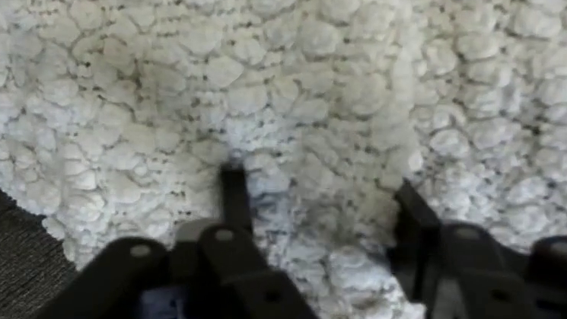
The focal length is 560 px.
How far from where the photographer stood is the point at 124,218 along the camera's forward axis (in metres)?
0.168

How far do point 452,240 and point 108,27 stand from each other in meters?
0.108

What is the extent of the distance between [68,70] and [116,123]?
0.024 metres

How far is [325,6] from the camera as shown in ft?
0.455

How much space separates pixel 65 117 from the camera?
0.166 m

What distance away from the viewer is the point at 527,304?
0.332ft

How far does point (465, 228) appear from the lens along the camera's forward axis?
0.135 m

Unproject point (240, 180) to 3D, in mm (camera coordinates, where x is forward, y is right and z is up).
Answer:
(156, -12, -6)

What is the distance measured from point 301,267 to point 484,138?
0.060 m

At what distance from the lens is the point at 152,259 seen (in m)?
0.114

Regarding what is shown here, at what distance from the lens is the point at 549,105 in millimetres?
145

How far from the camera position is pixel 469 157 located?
0.515ft

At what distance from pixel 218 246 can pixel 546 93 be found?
8.7 centimetres

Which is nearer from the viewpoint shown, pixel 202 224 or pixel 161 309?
pixel 161 309

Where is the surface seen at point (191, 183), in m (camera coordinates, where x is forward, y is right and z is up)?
(0.163, -0.027, -0.007)

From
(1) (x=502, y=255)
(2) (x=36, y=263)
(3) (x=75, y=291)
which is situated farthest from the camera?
(2) (x=36, y=263)

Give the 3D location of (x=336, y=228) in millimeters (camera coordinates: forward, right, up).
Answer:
(156, 14, -19)

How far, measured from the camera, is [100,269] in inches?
4.29

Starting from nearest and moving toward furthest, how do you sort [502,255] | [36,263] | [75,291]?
[75,291] < [502,255] < [36,263]

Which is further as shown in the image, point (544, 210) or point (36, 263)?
point (36, 263)

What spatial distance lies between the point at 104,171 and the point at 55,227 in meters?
0.035

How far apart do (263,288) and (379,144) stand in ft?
0.197

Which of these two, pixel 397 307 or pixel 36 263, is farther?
pixel 36 263
